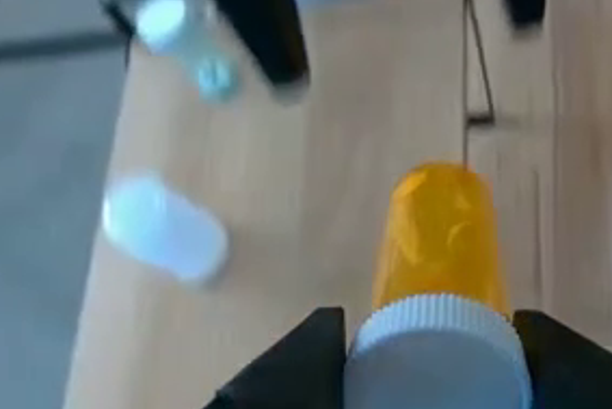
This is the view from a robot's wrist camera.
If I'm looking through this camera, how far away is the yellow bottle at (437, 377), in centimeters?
Maybe 8.9 centimeters.

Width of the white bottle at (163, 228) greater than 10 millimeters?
Yes.

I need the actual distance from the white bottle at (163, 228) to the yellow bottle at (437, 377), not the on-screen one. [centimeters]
Close to 23.4 centimeters.

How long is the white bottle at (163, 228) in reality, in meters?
I make the white bottle at (163, 228) about 0.063 meters.

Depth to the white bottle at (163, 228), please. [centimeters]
I'd estimate 30.1 centimeters.

